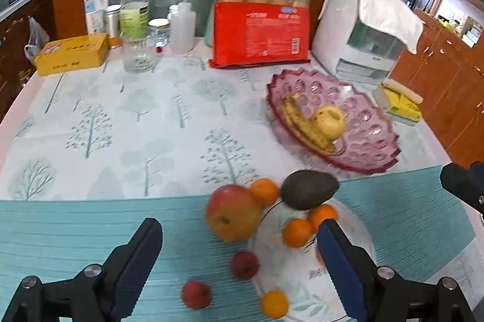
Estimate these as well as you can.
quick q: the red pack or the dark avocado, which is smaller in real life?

the dark avocado

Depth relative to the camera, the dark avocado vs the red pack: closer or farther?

closer

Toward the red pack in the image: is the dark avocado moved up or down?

up

